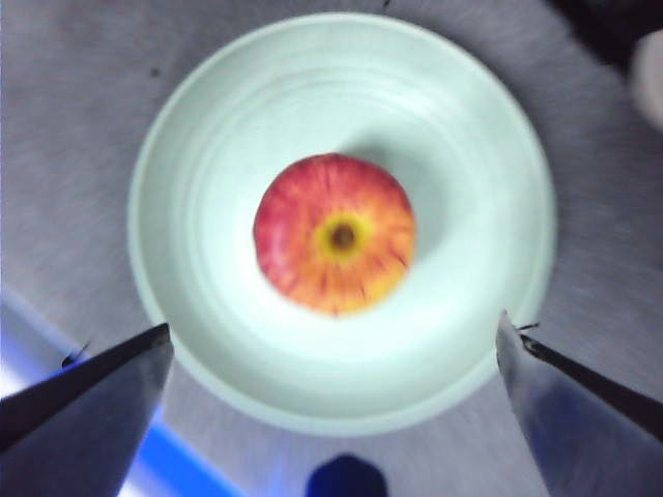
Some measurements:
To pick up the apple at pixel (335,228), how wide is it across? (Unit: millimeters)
That'd be about 63 millimeters.
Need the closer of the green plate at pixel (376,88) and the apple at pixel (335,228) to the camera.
That would be the apple.
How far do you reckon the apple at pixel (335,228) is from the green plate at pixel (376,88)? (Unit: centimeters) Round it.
My estimate is 9 centimeters.
